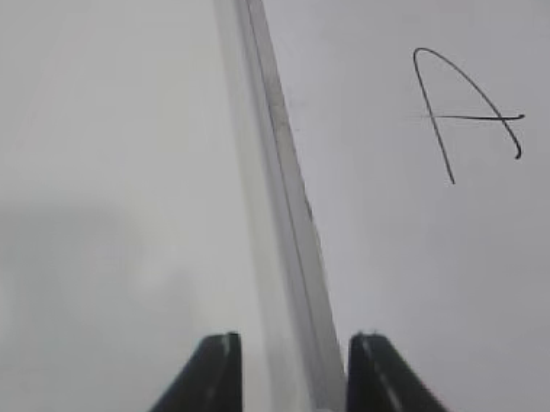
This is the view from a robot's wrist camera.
The estimated distance from pixel x=341, y=254 to the worktop at x=37, y=92 is 22.7 cm.
The actual distance between pixel x=298, y=166 and pixel x=35, y=190 is close to 15.1 cm.
The distance from the camera to the worktop at x=37, y=92 is 45.9 cm.
From the viewpoint of this photo, pixel x=261, y=42 is 48.4 cm away.
Pixel x=478, y=242 lies at a distance from pixel x=261, y=42 of about 20.4 cm.
Pixel x=38, y=151 is at a depth of 42.8 cm.
Pixel x=68, y=42 and pixel x=341, y=254 differ in depth, and the closer of them is pixel x=341, y=254.
The scene depth at pixel x=298, y=166 is 41.6 cm.
